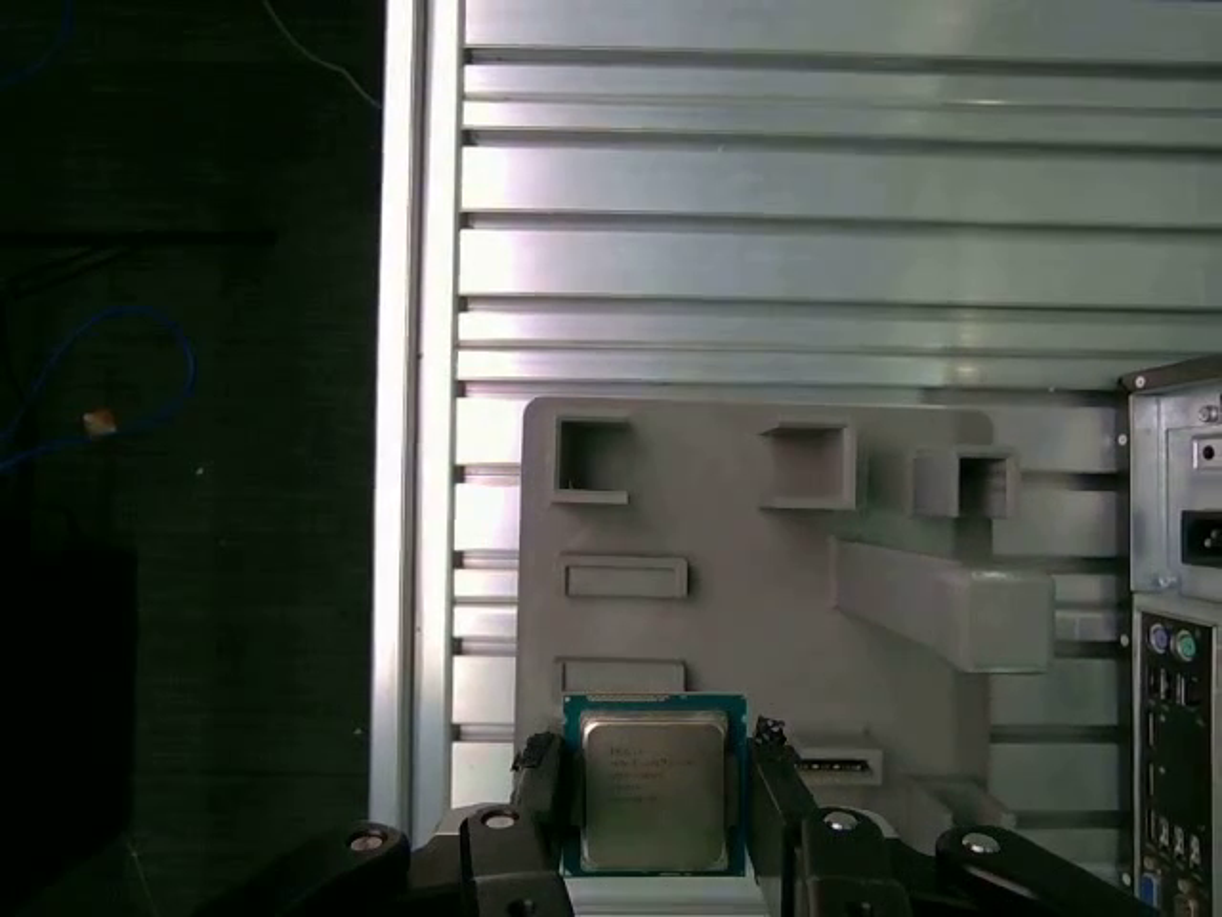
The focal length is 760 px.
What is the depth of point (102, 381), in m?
1.210
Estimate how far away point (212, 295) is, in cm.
121.5
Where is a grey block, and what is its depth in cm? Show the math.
Location: (982, 616)
Edges: (935, 651), (950, 561)
Size in pixels = √((950 - 935)² + (651 - 561)²) = 91 px
Actual size ≈ 2.7 cm
Distance from the camera = focal length × actual size / size in pixels = 760 × 2.7 / 91 = 22.5 cm
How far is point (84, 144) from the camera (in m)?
1.222
